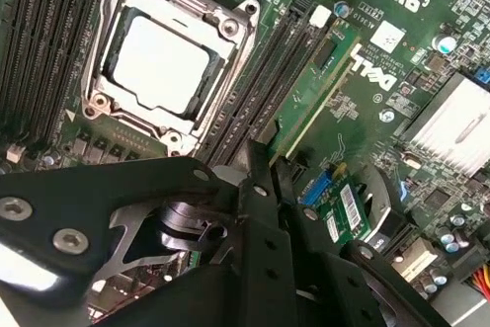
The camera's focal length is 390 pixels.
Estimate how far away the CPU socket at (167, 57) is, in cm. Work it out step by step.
Actual size ~ 7.6 cm
Edge pixels: (99, 25), (232, 87)
Apparent size = sqrt((232 - 99)**2 + (87 - 25)**2) = 147 px
Distance from the camera = focal length * actual size / apparent size = 390 * 7.6 / 147 = 20.2 cm
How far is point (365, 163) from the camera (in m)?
0.233
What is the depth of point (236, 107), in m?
0.219
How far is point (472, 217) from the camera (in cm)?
24.6
